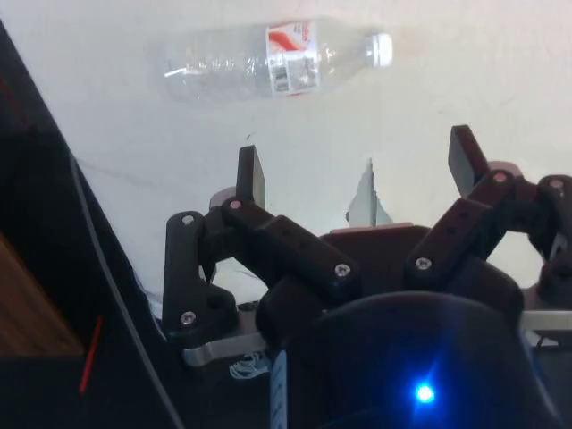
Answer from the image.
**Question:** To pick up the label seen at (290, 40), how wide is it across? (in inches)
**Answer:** 2 inches.

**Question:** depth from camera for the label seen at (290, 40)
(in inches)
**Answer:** 20 inches.

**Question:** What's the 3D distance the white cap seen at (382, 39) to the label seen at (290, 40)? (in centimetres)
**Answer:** 9 centimetres.

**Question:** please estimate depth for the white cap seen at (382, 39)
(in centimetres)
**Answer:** 53 centimetres.

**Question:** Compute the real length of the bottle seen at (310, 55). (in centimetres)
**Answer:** 24 centimetres.

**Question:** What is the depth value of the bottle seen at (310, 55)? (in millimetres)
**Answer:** 515 millimetres.

